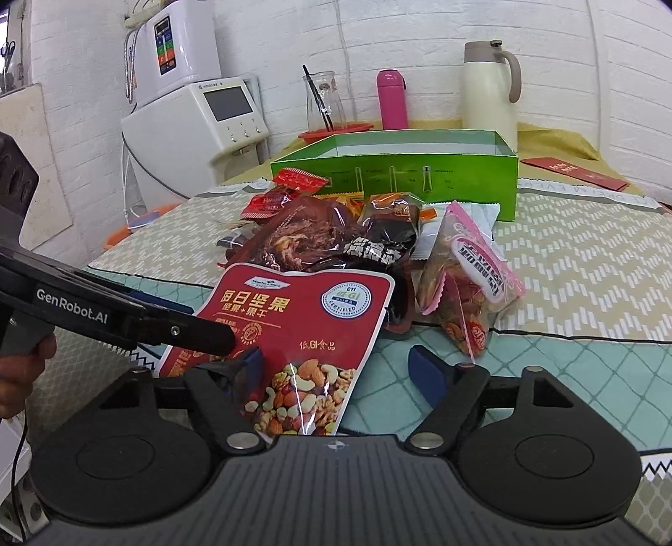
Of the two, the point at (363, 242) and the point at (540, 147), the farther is the point at (540, 147).
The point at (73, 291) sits three inches from the camera.
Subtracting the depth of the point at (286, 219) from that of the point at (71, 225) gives nineteen inches.
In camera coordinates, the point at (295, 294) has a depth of seven inches.
